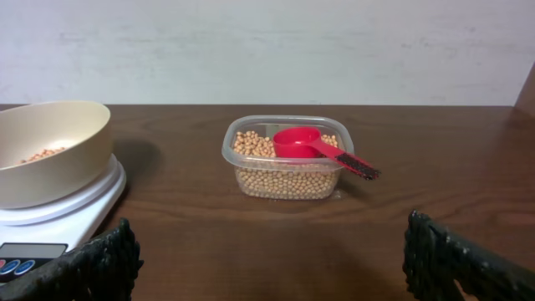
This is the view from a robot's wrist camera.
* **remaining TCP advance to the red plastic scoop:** 24 centimetres
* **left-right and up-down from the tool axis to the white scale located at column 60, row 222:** Left by 22 centimetres, down by 12 centimetres
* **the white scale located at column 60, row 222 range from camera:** 29 centimetres
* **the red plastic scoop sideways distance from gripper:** Right by 4 centimetres
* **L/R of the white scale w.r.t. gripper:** Left
